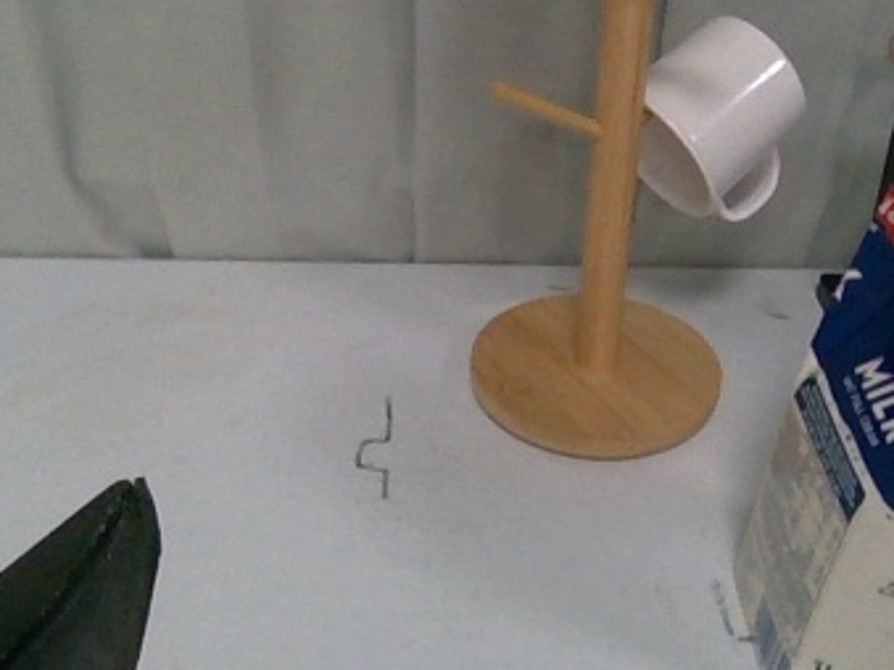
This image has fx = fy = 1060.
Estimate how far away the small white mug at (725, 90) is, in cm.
47.5
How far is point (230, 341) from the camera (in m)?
0.56
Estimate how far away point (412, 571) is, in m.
0.43
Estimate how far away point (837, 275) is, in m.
0.62
